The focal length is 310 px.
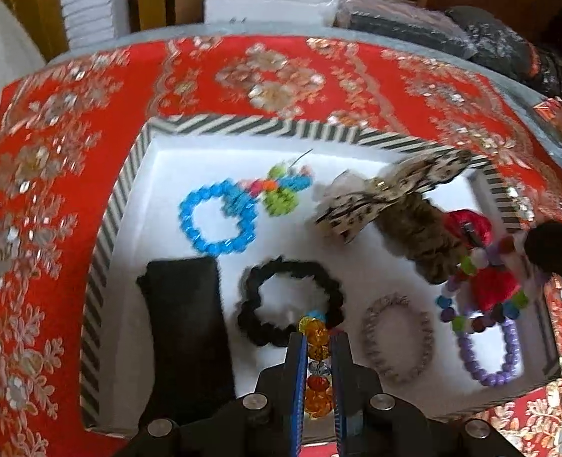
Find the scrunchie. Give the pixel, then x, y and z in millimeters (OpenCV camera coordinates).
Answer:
[291, 300], at (6, 47, 197)

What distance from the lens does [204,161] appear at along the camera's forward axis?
25.3 cm

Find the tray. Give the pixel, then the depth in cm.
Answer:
(120,207), 19.6 cm

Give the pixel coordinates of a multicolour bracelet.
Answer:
[481,278]

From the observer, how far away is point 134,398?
0.502ft

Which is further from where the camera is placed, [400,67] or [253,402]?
[400,67]

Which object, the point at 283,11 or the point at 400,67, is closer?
the point at 400,67

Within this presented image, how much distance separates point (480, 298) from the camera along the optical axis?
7.65 inches

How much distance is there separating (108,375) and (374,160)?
0.271 meters

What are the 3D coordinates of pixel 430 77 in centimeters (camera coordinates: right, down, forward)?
(22.8, -25.1, 41.2)

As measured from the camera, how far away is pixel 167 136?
24.2cm

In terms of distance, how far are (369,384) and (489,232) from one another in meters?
0.225

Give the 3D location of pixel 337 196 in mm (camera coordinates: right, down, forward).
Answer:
(42, -25, 229)

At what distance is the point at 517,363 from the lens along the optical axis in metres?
0.178

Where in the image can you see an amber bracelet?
(316, 353)

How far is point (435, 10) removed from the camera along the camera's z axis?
0.682 m

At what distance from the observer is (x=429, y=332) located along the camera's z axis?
0.629 feet

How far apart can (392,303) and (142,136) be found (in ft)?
0.752

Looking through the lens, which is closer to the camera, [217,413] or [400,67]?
[217,413]

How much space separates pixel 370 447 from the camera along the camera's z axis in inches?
2.31

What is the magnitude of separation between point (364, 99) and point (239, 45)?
0.641ft
